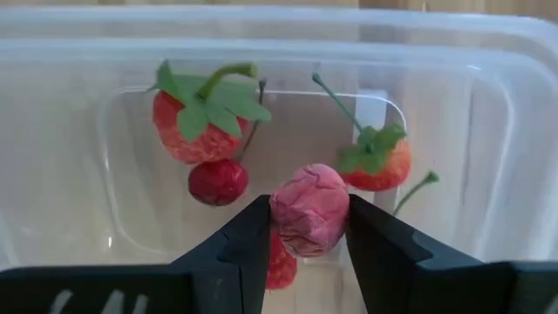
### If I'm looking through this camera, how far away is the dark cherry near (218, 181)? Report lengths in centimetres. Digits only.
10.9

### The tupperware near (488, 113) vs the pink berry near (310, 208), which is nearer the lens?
pink berry

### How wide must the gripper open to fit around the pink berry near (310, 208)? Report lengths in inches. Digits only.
1.1

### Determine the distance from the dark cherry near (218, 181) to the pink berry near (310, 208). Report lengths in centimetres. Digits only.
4.0

